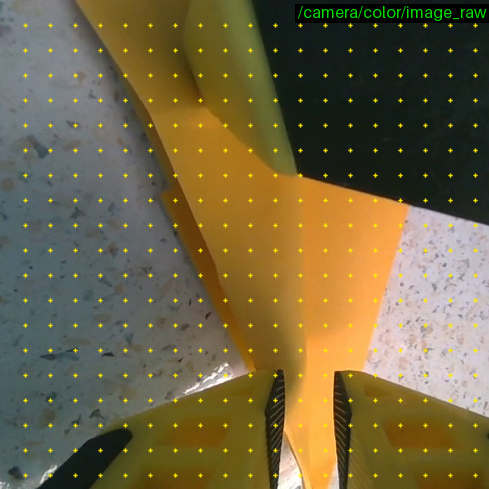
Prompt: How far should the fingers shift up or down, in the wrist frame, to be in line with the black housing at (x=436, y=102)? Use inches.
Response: up by 2.6

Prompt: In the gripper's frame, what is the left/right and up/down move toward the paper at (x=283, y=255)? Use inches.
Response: left by 0.3 / up by 1.0

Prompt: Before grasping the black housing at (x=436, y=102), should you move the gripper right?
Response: yes

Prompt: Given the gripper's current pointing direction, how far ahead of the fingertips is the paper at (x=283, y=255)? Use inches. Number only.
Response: 0.8

